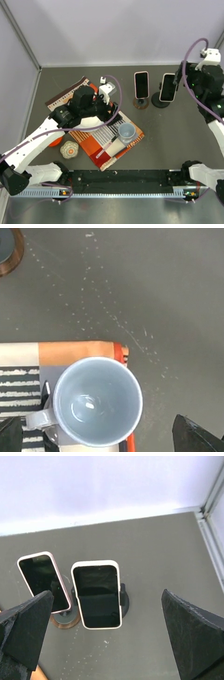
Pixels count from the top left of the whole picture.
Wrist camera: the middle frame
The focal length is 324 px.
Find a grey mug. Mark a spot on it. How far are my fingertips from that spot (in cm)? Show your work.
Where the fingertips would meet: at (96, 425), depth ≈ 14.9 cm
Grey mug: at (98, 401), depth ≈ 37.1 cm
Ahead = object depth − fingertip depth = 37.1 − 14.9 = 22.2 cm
Right of the fingertips ≈ 0.4 cm
Down from the fingertips ≈ 0.2 cm
Total distance = √(ahead² + right² + down²) = √(22.2² + 0.4² + 0.2²) = 22.2 cm
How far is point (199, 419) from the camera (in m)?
0.430
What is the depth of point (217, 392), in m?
0.444
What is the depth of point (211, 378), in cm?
44.5
